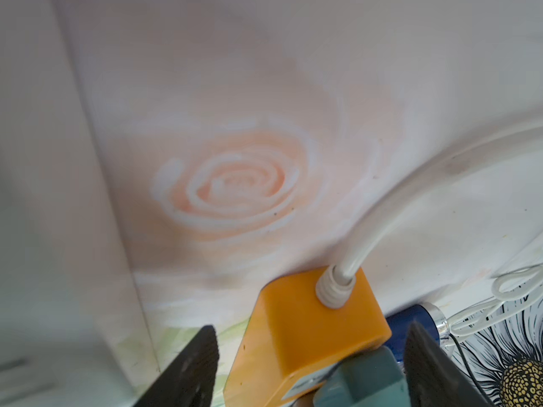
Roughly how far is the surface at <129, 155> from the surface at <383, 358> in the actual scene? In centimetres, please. My estimate is 12.3 cm.
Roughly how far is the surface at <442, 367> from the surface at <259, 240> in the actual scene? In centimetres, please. My estimate is 6.2 cm.
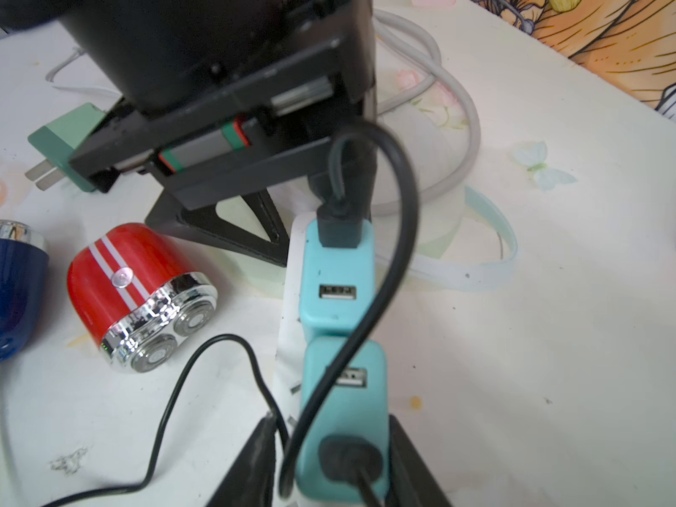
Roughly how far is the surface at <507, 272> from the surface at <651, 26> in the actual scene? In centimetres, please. My estimate is 26.4 cm.
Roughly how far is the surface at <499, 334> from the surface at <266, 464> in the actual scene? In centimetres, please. My estimate is 14.5 cm.
